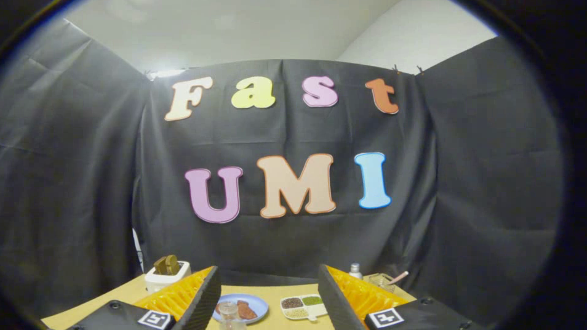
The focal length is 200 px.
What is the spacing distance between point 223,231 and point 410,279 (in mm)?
1061

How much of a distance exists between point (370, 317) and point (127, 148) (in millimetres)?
1227

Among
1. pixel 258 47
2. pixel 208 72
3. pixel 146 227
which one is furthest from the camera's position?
pixel 258 47

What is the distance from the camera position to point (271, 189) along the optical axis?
87.4 cm

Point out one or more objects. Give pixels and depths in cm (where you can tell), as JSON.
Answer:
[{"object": "small capped bottle", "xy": [354, 269], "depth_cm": 49.8}, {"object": "white toaster", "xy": [163, 281], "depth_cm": 38.9}, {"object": "blue plate", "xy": [257, 312], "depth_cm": 45.7}, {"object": "small clear bottle", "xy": [235, 329]}, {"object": "glass", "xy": [382, 281]}]

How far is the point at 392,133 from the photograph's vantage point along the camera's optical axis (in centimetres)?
95.0

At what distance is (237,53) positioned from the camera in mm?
1615

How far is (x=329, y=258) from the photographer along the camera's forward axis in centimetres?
82.9

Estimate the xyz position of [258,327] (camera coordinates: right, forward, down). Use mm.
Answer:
(-87, 383, 522)

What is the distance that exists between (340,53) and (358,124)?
1.59 meters

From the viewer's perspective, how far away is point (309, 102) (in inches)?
37.74

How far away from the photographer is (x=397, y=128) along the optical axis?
3.156ft

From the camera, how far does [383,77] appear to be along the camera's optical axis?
102.7 cm

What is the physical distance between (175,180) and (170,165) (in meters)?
0.10

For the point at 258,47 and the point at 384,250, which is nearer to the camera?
the point at 384,250

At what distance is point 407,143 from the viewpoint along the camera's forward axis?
939 millimetres

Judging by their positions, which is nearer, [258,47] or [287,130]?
[287,130]

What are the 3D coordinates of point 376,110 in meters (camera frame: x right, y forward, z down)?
(0.438, 0.972, -0.340)
